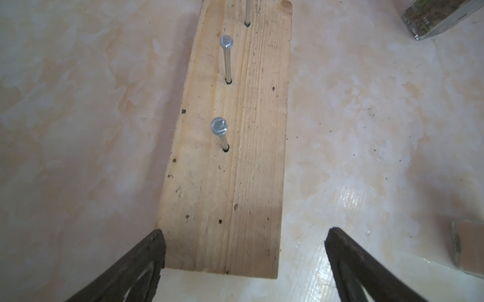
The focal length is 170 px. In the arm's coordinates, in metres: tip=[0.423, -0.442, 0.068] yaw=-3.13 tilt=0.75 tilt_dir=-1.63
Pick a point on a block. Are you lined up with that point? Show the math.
Block: at (230, 183)
Where the gripper would land if lowered straight down: (242, 235)
Gap right in the image ≈ -0.009 m
Gap up in the image ≈ 0.031 m
Image right, in the arm's axes = (cos(yaw), sin(yaw)) = (cos(-3.13), sin(-3.13)) = (-1.000, -0.012)
Image up, in the arm's axes = (-sin(yaw), cos(yaw)) = (0.012, -1.000)
Move = gap right × image right + gap up × image up = -0.009 × (-1.000, -0.012) + 0.031 × (0.012, -1.000) = (0.009, -0.031) m
New position = tip + move = (0.423, -0.442) + (0.009, -0.031) = (0.432, -0.473) m
Length of the move = √(0.009² + (-0.031)²) = 0.032 m
Lined up (within 0.02 m)? 0.032 ≥ 0.02, so no
